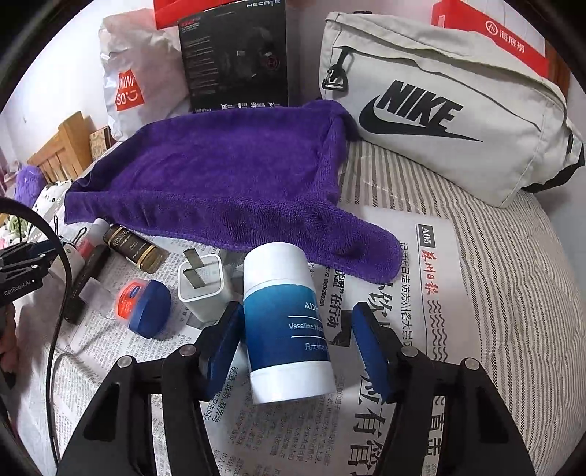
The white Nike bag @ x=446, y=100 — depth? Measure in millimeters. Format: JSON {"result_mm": 156}
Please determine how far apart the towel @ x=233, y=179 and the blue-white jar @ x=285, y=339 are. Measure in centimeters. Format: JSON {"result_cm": 16.9}
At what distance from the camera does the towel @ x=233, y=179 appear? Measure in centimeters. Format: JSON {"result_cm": 20.3}
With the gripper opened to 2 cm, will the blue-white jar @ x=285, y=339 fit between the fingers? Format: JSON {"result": false}
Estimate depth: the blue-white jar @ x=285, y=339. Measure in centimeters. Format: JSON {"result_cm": 8.2}
